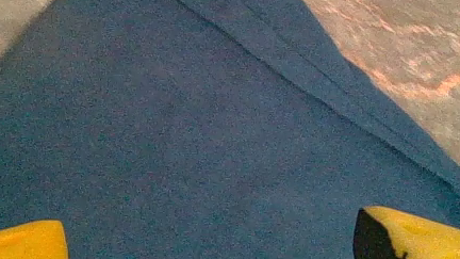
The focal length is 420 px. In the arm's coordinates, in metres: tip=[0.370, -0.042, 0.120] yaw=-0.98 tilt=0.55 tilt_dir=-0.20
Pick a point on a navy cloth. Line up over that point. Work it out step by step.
Navy cloth: at (177, 113)
Going straight down, the gripper lands at: (119, 135)
Error right in the picture ≈ 0.028 m
Error up in the picture ≈ 0.009 m
Picture right, in the arm's axes = (cos(yaw), sin(yaw)) = (cos(-0.98), sin(-0.98)) = (0.557, -0.830)
Picture up, in the arm's axes = (-sin(yaw), cos(yaw)) = (0.830, 0.557)
Move = error right × picture right + error up × picture up = 0.028 × (0.557, -0.830) + 0.009 × (0.830, 0.557) = (0.023, -0.018) m
Goal = tip + move = (0.370, -0.042) + (0.023, -0.018) = (0.393, -0.060) m
Distance to move = √(0.023² + (-0.018)²) = 0.029 m
Lined up before the move (within 0.02 m)? 0.029 ≥ 0.02, so no
